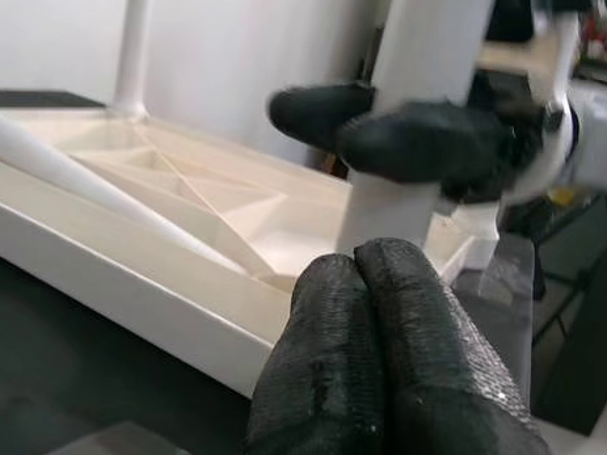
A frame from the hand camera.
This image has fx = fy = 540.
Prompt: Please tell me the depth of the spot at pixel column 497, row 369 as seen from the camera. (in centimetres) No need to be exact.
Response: 6 centimetres.

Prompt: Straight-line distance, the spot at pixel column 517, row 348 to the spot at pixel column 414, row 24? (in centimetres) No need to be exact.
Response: 30 centimetres.

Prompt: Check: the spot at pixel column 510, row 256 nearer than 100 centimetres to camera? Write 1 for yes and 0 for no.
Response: 1

